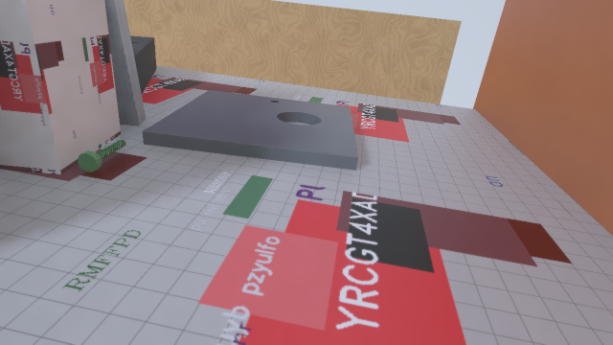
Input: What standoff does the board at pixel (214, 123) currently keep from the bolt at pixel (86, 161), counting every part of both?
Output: 2 centimetres
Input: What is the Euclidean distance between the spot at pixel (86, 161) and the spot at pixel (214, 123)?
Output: 12 centimetres
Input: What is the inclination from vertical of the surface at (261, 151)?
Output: 0°
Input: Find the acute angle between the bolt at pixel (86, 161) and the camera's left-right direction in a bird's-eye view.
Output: 84°
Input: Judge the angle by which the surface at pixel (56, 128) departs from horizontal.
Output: 89°
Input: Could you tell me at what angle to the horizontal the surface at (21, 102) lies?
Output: 90°
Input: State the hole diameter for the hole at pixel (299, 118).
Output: 5 centimetres
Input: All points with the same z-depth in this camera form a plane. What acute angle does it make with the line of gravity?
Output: 25°
